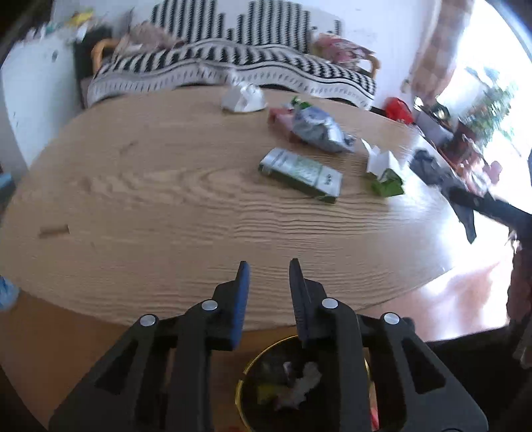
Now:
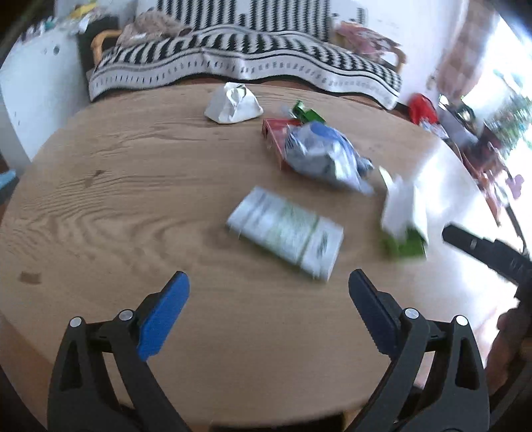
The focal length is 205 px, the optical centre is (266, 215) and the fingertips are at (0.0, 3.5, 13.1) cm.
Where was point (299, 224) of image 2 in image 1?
[310, 167]
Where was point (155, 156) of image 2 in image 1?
[184, 133]
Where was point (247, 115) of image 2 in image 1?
[256, 107]
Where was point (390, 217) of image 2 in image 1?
[373, 168]
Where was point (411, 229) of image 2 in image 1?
[390, 171]
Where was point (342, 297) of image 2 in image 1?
[348, 213]
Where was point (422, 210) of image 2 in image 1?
[398, 167]
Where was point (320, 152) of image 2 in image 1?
[318, 123]
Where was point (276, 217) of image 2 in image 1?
[294, 162]
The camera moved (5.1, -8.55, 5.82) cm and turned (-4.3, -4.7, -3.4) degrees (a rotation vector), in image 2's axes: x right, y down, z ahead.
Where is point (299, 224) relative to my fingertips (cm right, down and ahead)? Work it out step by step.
Match in image 1: (310, 167)
Lens distortion: small
Without the rotation = (310, 167) rotated by (4.3, 4.7, 3.4) degrees = (332, 153)
Disparity in y = 153 - 224 = -71 px
Pixels from centre = 153 - 215 = -62 px
Depth = (focal length * move down - pixels from centre * move ahead) / disparity = (205 * (-8.55) - (-62) * 5.82) / (-71) = (-1752.75 - (-360.84)) / (-71) = -1391.91 / (-71) = 19.6 cm
Right of the camera = (x - centre x) * depth / focal length = (299 - 266) * 19.6 / 205 = 3.2 cm
Down from the camera = (y - centre y) * depth / focal length = (224 - 215) * 19.6 / 205 = 0.9 cm
Offset = (right, down, depth) - fingertips = (3.2, 0.9, 19.6) - (0.0, 3.5, 13.1) = (3.2, -2.6, 6.5) cm
Between the fingers? no
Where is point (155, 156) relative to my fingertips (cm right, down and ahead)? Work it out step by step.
Match in image 1: (184, 133)
Lens distortion: too large to triangulate
Estimated depth: about 23.3 cm
Right of the camera: about -14.6 cm
Down from the camera: about -7.7 cm
Offset = (right, down, depth) - fingertips = (-14.6, -7.7, 23.3) - (0.0, 3.5, 13.1) = (-14.6, -11.2, 10.2) cm
Between the fingers? no
